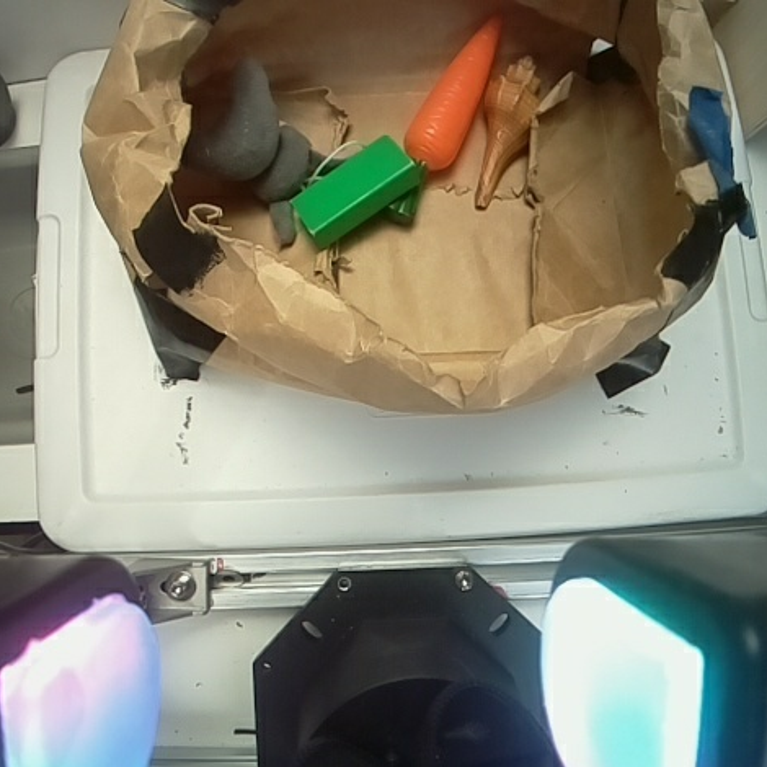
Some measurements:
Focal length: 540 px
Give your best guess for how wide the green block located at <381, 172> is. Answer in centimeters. 3.1
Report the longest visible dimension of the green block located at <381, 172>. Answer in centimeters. 6.0
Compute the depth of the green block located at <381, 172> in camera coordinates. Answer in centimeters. 26.0
